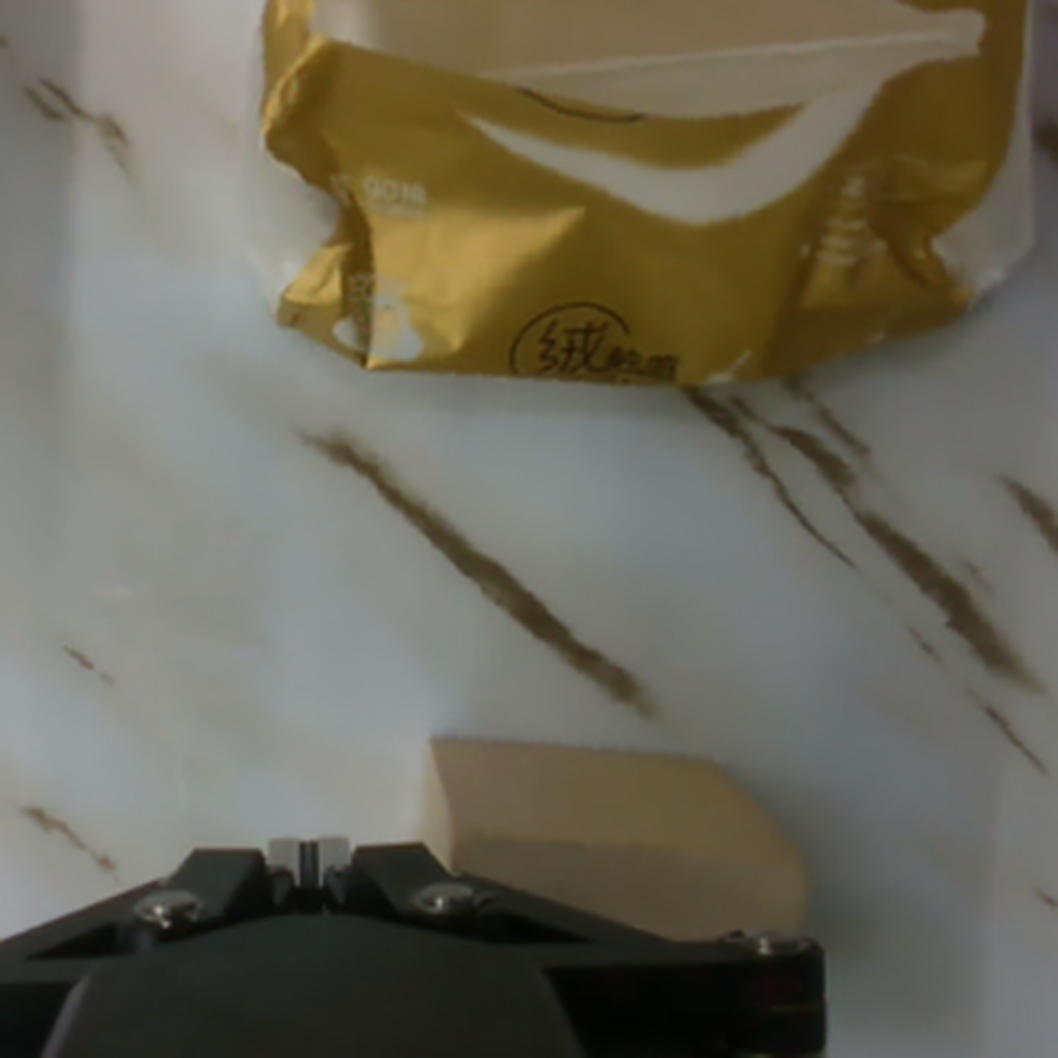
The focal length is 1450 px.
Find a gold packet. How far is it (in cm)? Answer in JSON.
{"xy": [643, 108], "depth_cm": 22.8}
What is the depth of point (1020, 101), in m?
0.245
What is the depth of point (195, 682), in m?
0.297
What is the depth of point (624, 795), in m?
0.268
